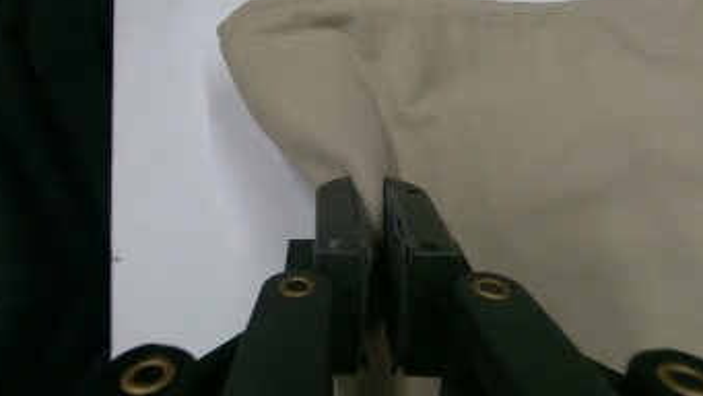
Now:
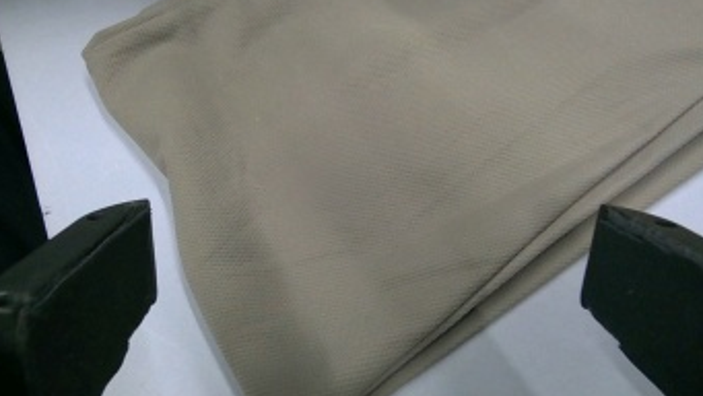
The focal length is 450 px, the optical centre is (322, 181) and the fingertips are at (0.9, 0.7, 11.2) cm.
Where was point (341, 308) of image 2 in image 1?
out of view
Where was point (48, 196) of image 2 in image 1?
[123, 238]
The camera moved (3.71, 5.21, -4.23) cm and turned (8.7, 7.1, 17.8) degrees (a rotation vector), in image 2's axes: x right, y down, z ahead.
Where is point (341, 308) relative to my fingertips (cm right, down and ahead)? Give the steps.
Match in image 1: out of view, so can't triangulate
Depth by eye ≈ 13.0 cm
Right of the camera = (x - centre x) × depth / focal length = (341 - 322) × 13.0 / 450 = 0.5 cm
Down from the camera = (y - centre y) × depth / focal length = (308 - 181) × 13.0 / 450 = 3.7 cm
Offset = (right, down, depth) - fingertips = (0.5, 3.7, 13.0) - (0.9, 0.7, 11.2) = (-0.4, 3.0, 1.8) cm
Between the fingers? no
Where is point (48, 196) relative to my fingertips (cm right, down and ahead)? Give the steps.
Match in image 1: (123, 238)
Lens distortion: small
With the camera's turn undone = (123, 238) rotated by (-8.7, -7.1, -17.8) degrees = (84, 389)
Parallax in y = 389 - 196 = 193 px
Pixels from centre = 389 - 181 = 208 px
Depth = (focal length × move down - pixels from centre × move ahead) / parallax = (450 × 5.21 - 208 × (-4.23)) / 193 = (2344.5 - (-879.84)) / 193 = 3224.34 / 193 = 16.7 cm
Right of the camera = (x - centre x) × depth / focal length = (48 - 322) × 16.7 / 450 = -10.2 cm
Down from the camera = (y - centre y) × depth / focal length = (196 - 181) × 16.7 / 450 = 0.6 cm
Offset = (right, down, depth) - fingertips = (-10.2, 0.6, 16.7) - (0.9, 0.7, 11.2) = (-11.1, -0.1, 5.5) cm
Between the fingers? no
